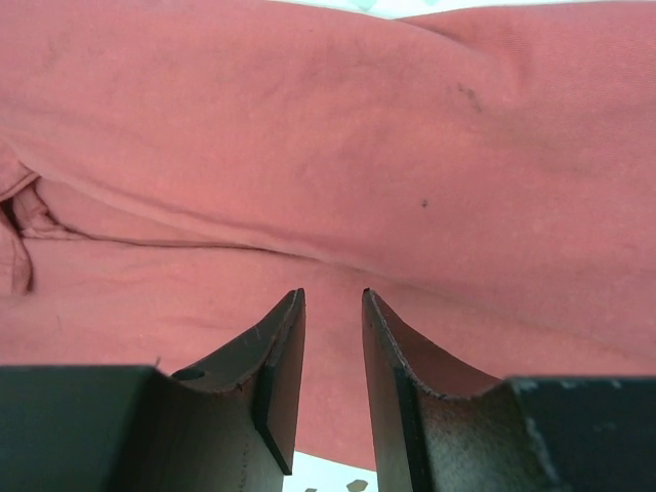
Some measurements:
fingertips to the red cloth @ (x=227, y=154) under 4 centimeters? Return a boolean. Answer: false
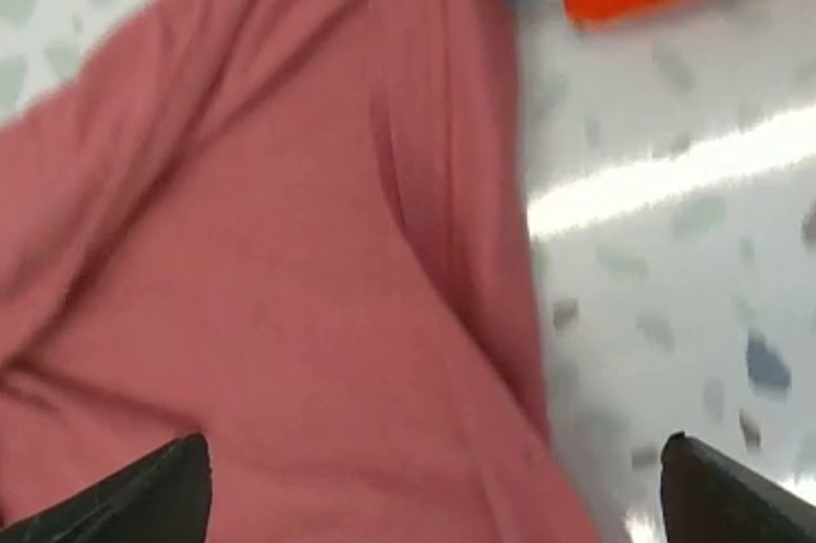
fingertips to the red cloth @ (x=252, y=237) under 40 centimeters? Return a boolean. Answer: true
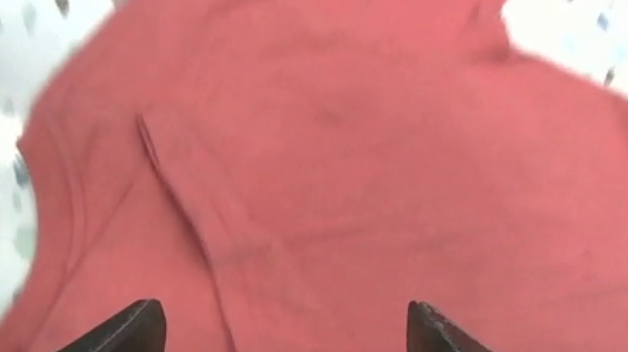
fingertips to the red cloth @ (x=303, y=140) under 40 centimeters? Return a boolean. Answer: true
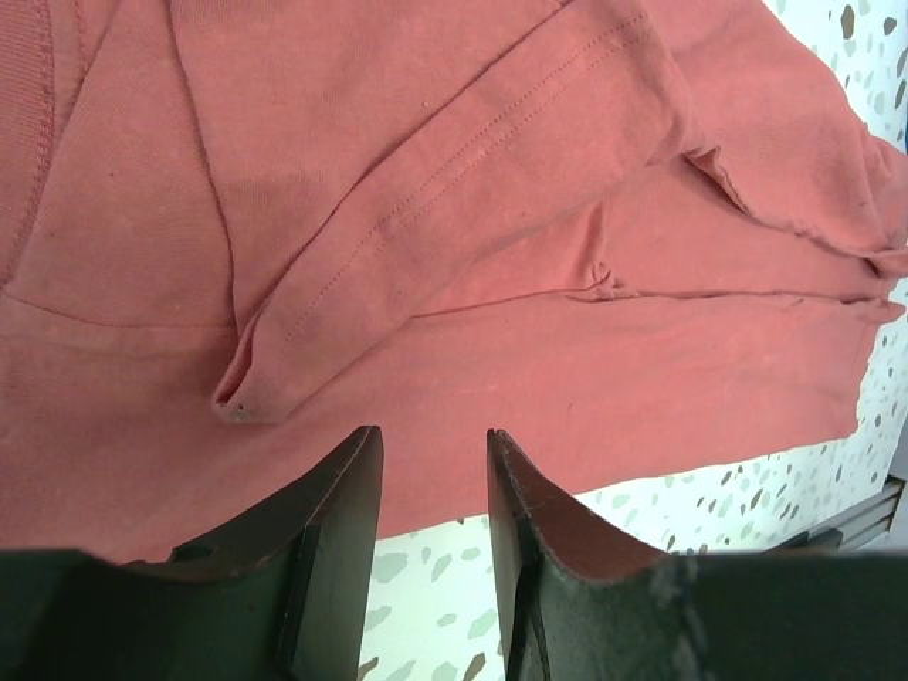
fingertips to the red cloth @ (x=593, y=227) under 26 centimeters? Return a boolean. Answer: true
